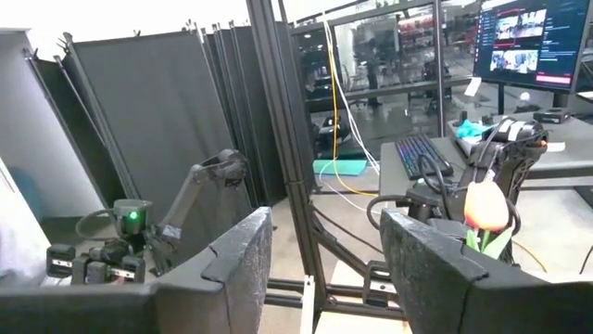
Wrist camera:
Distance of the surface at (x=337, y=81) from camera < 200 centimetres? Yes or no?
no
dist the surface at (x=9, y=25) to the surface at (x=254, y=239)? In centimetres, please. Round it. Say it as you would aloud.
three hundred fifty-five centimetres
Tell me the distance from the viewpoint to the surface at (x=9, y=25). In centimetres, please. Round it. Say it as you would aloud.
two hundred forty-three centimetres
Please identify which of the surface at (x=254, y=239) and the surface at (x=72, y=57) is nearest the camera.
the surface at (x=254, y=239)
What depth does the camera see the surface at (x=133, y=168) at? In centimetres, please. Round it. Say it as you would aloud.
two hundred four centimetres
